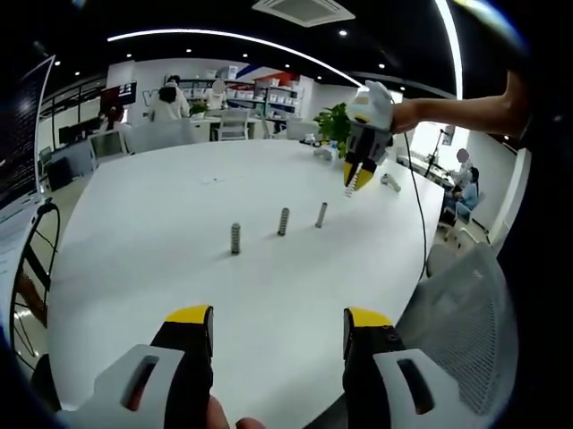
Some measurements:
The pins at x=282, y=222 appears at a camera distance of 35.9cm.
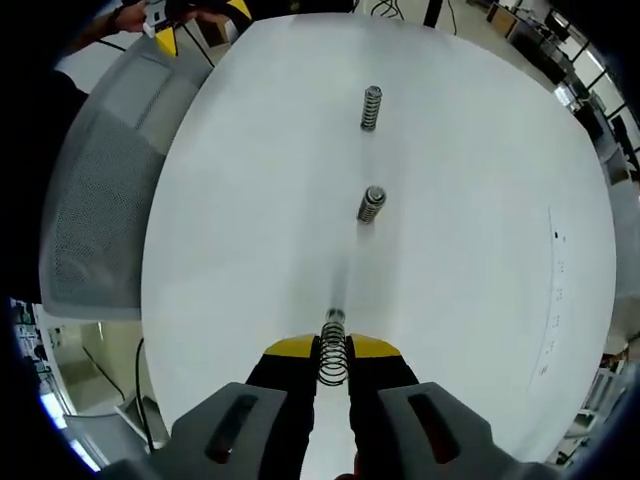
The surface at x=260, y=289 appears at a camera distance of 18.8cm.
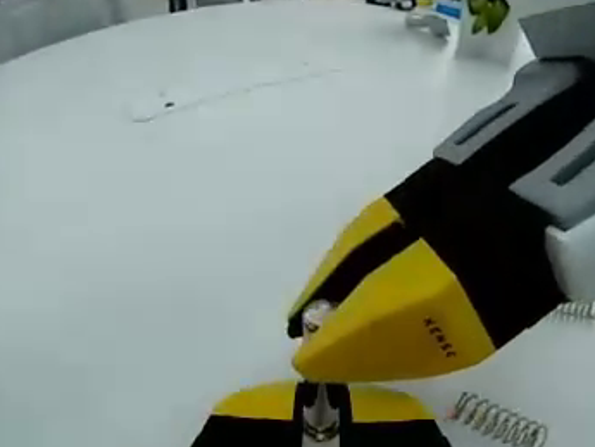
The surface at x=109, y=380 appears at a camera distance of 15.7cm.
